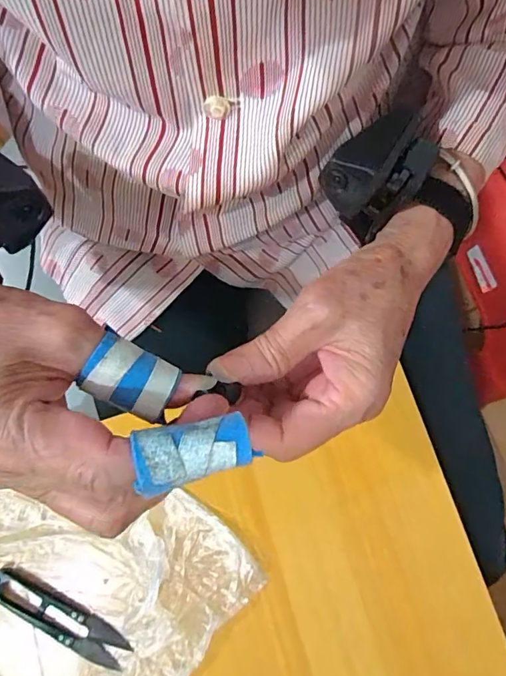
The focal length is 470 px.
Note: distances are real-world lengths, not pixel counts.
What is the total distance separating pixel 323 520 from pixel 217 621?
94 millimetres

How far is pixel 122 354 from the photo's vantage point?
0.604 ft

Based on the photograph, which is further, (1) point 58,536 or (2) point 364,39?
(1) point 58,536

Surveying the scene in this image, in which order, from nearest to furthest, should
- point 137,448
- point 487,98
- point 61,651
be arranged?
point 137,448, point 487,98, point 61,651

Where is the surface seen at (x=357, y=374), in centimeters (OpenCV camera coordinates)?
(4.4, 1.5, 19.6)

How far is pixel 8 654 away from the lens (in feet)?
1.038

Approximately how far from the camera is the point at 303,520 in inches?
13.08

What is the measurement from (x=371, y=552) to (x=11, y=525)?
247mm

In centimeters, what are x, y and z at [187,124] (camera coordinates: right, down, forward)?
(-3.6, -11.7, 25.0)

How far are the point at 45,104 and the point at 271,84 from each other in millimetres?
129

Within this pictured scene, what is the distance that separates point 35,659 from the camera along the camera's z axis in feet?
1.037

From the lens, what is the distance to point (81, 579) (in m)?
0.323

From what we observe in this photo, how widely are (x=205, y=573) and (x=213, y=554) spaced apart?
0.042 ft

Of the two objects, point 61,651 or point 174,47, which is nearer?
point 174,47

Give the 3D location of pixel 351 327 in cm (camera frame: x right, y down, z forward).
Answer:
(4.3, -0.5, 20.2)

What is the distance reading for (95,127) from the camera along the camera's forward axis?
0.262 meters

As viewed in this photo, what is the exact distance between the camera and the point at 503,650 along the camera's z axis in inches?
12.47

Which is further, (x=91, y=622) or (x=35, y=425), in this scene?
(x=91, y=622)

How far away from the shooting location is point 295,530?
1.087 ft

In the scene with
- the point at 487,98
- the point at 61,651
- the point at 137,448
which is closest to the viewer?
the point at 137,448

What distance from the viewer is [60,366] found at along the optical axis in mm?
176

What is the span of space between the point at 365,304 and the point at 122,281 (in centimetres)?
24.3

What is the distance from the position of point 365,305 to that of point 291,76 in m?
0.121
